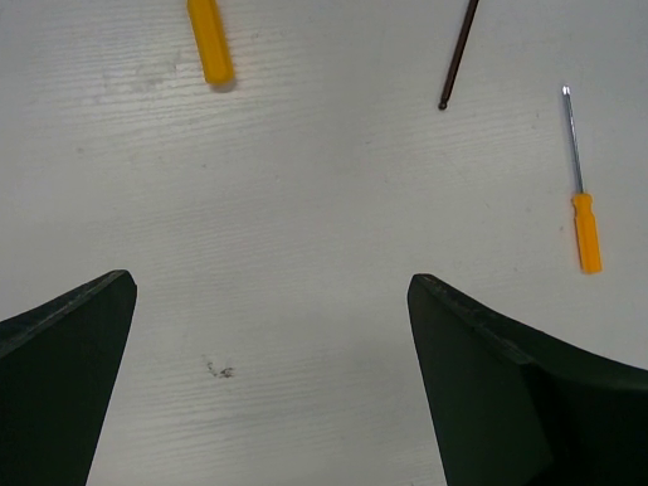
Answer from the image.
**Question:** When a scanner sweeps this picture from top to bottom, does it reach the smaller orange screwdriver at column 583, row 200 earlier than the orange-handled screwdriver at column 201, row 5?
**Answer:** No

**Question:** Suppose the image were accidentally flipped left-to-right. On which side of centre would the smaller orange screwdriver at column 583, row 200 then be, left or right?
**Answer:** Left

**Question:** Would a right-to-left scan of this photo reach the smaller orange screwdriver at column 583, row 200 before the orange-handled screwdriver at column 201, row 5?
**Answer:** Yes

